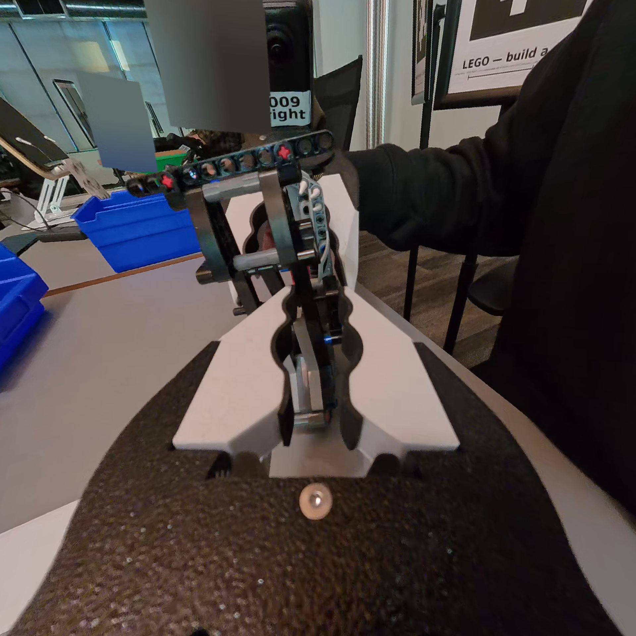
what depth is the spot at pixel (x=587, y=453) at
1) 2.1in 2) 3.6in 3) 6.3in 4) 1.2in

3

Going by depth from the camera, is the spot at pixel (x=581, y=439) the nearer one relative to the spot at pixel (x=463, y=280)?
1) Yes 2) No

1

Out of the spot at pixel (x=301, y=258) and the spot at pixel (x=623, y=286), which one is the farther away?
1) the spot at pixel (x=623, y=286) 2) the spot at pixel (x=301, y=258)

1

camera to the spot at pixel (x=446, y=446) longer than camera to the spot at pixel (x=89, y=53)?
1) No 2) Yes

1

